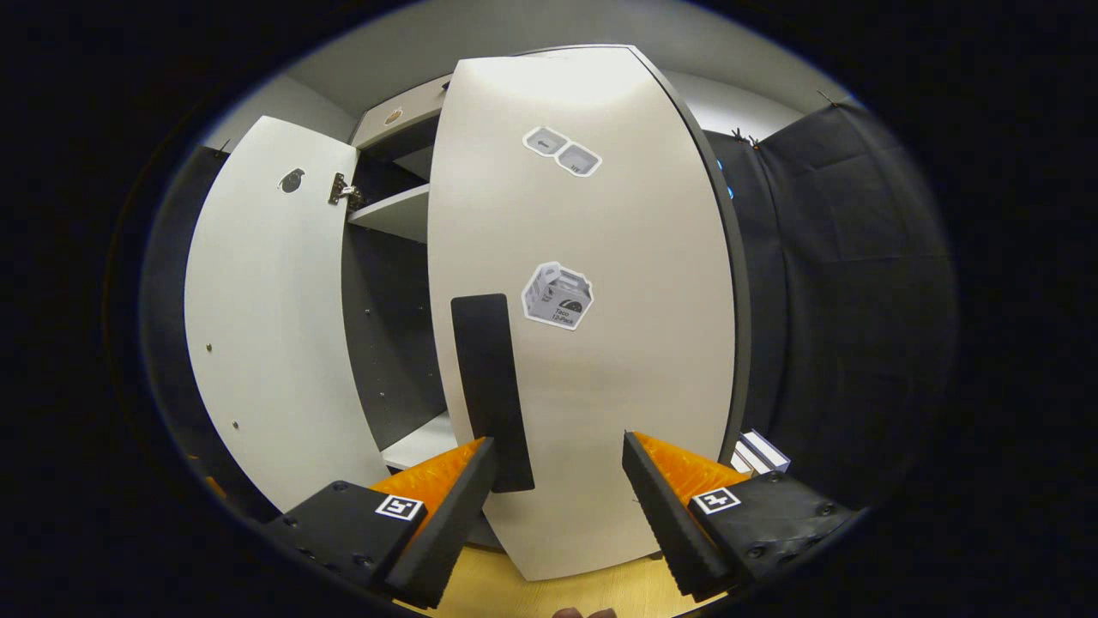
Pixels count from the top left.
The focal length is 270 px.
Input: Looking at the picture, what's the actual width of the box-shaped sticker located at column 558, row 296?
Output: approximately 5.1 centimetres
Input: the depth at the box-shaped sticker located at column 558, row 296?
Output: approximately 21.0 centimetres
